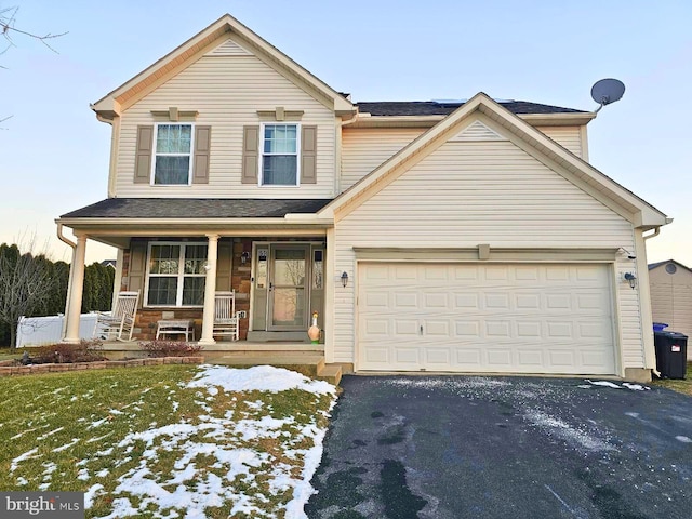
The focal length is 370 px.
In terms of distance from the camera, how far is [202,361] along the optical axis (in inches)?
275

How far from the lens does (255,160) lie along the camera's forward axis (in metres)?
9.14

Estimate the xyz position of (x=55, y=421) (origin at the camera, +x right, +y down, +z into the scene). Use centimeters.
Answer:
(-331, 184, 423)

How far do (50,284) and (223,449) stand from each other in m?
14.3

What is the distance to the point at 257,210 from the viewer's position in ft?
26.9

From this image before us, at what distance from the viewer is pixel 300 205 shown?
8.52m

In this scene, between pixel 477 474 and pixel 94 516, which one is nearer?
pixel 94 516

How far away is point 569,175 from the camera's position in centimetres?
770

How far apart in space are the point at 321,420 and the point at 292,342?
391cm

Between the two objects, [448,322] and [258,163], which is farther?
[258,163]

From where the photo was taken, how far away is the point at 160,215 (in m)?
7.91

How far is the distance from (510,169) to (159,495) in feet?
26.3

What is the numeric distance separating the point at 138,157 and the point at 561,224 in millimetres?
9871

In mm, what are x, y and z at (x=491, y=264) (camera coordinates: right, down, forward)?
(3047, 102, 7766)

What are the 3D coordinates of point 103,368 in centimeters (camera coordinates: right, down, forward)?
(-443, 198, 676)

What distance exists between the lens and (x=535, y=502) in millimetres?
3203

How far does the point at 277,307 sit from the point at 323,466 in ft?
18.3

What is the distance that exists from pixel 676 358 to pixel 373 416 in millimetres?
6735

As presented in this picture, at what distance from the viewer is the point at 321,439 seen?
439 centimetres

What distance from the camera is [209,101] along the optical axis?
9.34 metres

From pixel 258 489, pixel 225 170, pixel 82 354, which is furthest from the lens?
pixel 225 170

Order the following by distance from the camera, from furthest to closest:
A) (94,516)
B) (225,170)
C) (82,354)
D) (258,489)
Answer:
(225,170) > (82,354) > (258,489) > (94,516)

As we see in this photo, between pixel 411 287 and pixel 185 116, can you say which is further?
pixel 185 116
